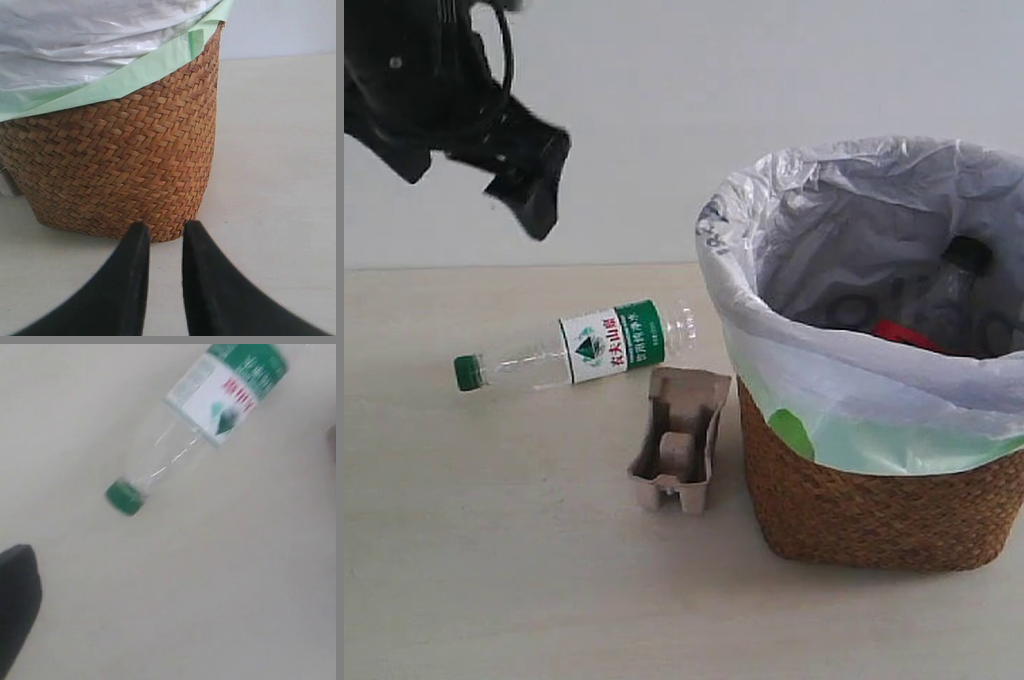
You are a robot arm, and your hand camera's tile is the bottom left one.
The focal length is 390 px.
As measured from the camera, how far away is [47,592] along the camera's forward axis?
411 millimetres

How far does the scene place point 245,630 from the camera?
1.178 feet

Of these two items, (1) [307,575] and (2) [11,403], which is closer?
(1) [307,575]

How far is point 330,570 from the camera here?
34.1 cm

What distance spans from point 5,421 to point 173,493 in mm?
194

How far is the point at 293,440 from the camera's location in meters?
0.35

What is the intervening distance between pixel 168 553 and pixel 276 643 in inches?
4.96

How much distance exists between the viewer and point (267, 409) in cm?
35.9

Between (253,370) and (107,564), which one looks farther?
(107,564)

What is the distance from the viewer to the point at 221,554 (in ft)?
1.20

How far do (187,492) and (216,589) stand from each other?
0.10m

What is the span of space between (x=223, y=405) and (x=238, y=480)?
8.3 cm

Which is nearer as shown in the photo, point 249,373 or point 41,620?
point 249,373

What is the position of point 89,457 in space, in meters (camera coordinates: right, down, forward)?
(-0.078, -0.055, 0.402)

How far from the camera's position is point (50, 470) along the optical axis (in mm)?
412

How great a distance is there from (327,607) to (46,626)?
270 millimetres

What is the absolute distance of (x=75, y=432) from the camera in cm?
40.6

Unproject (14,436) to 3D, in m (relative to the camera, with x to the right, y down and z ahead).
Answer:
(-0.158, -0.078, 0.423)

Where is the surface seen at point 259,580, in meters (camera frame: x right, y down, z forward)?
(0.083, 0.062, 0.357)

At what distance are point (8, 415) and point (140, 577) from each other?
218 mm

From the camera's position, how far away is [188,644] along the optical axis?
1.223ft
